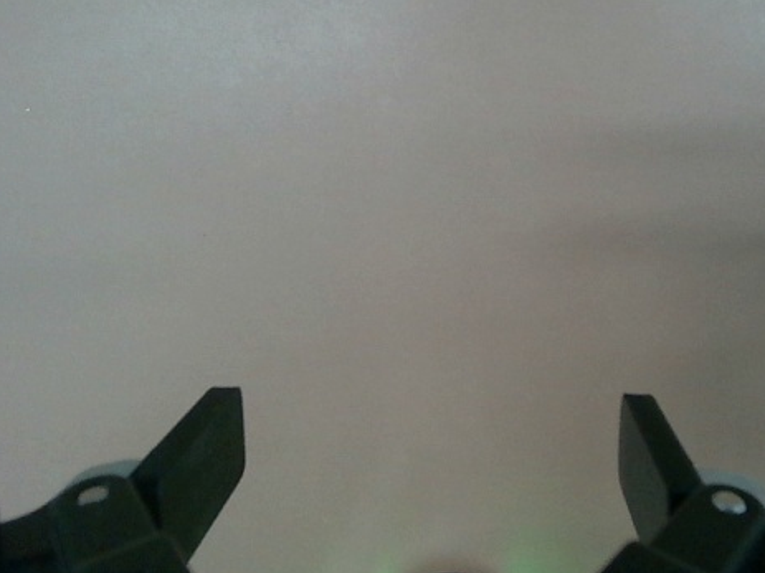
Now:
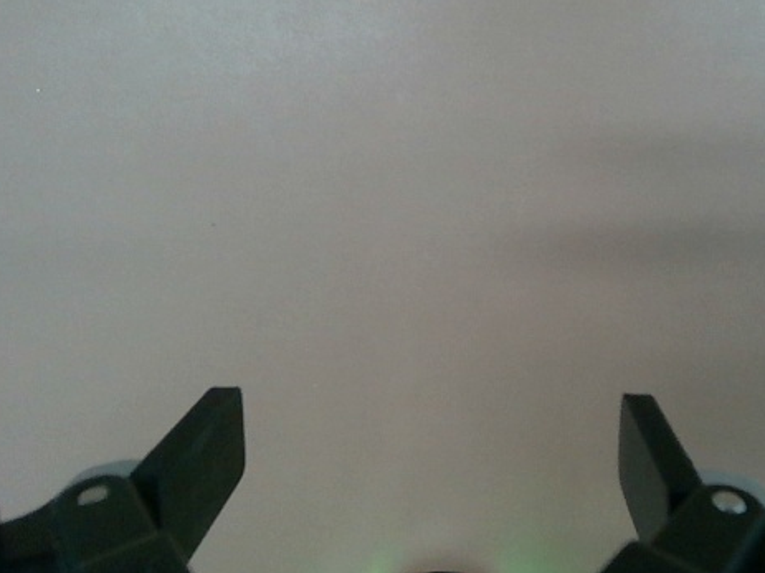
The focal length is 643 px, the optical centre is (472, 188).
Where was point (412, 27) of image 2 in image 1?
[391, 31]
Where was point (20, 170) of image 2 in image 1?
[13, 189]
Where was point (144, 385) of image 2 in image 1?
[144, 396]
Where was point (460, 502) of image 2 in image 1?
[460, 502]
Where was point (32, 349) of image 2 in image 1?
[32, 365]
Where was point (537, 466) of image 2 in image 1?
[536, 463]
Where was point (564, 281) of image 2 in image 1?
[554, 278]
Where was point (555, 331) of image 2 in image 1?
[548, 328]
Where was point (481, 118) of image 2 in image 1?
[464, 119]
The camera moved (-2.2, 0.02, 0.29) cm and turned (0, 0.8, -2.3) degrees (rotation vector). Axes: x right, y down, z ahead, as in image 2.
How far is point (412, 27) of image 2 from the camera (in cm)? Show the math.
Match in image 1: (391, 31)
Lens distortion: small
Corrected for the turn = (391, 31) rotated by (0, -0.8, 2.3) degrees = (388, 27)
Parallax in x = 388 - 412 = -24 px
Pixels from centre = 388 - 472 = -84 px
Depth = (focal length × move right - pixels from centre × move ahead) / parallax = (643 × (-2.2) - (-84) × 0.29) / (-24) = (-1414.6 - (-24.36)) / (-24) = -1390.24 / (-24) = 57.9 cm
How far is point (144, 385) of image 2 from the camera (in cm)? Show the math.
Match in image 1: (144, 396)
Lens distortion: small
Corrected for the turn = (144, 396) rotated by (0, -0.8, 2.3) degrees = (124, 384)
Parallax in x = 124 - 144 = -20 px
Pixels from centre = 124 - 472 = -348 px
Depth = (focal length × move right - pixels from centre × move ahead) / parallax = (643 × (-2.2) - (-348) × 0.29) / (-20) = (-1414.6 - (-100.92)) / (-20) = -1313.68 / (-20) = 65.7 cm
